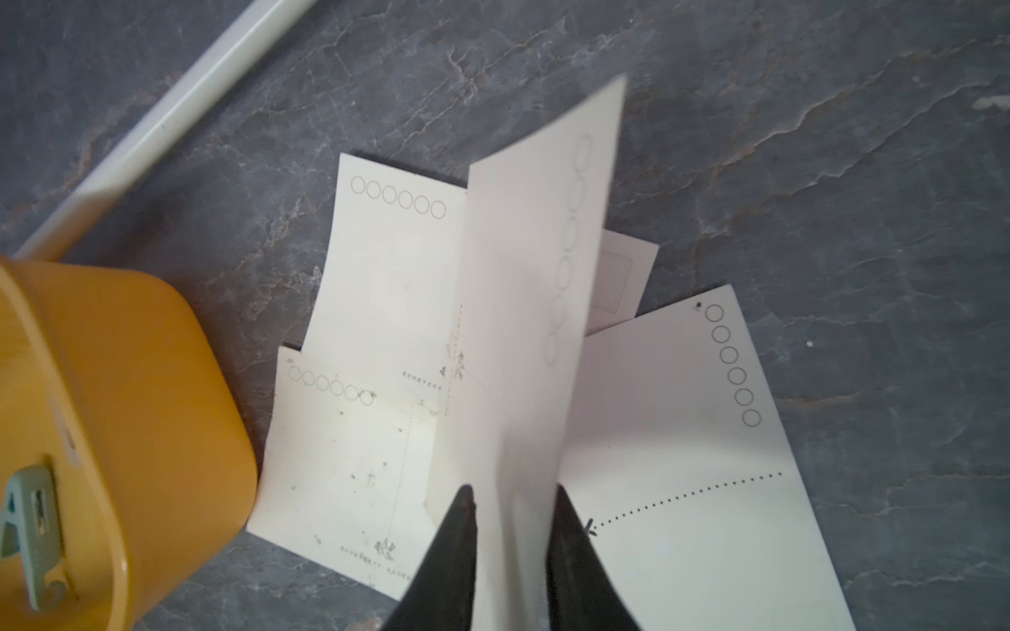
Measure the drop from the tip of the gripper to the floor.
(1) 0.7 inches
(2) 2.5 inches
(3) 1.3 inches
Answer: (2) 2.5 inches
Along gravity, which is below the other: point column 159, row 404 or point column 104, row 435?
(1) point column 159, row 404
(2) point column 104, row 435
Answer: (1) point column 159, row 404
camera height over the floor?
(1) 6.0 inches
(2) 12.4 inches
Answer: (1) 6.0 inches
